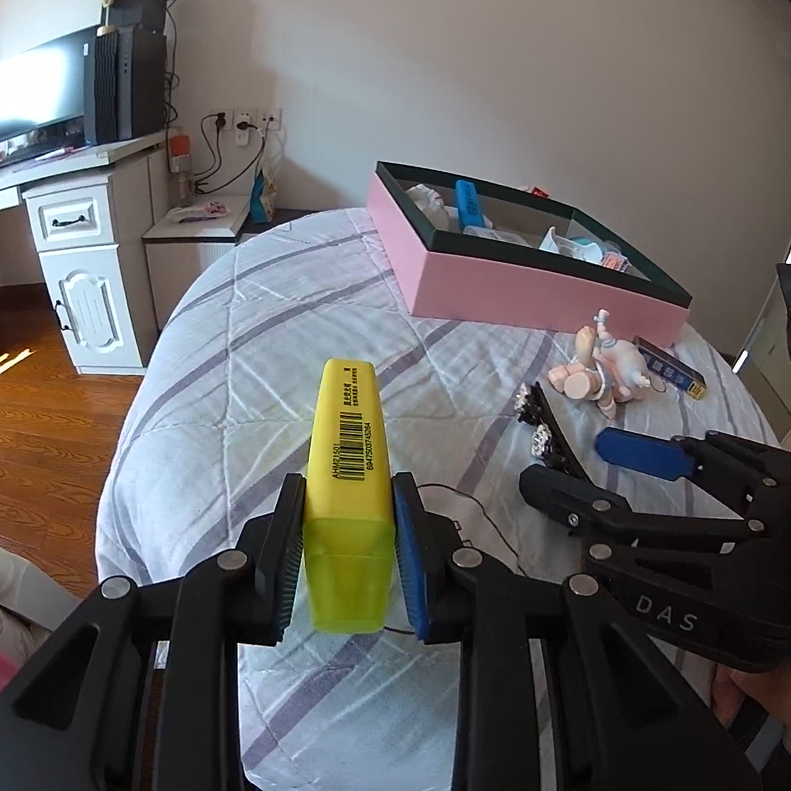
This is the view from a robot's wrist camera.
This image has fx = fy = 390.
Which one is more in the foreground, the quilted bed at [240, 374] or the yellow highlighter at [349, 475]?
The closer one is the yellow highlighter.
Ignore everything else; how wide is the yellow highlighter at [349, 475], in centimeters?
Probably around 2.5 cm.
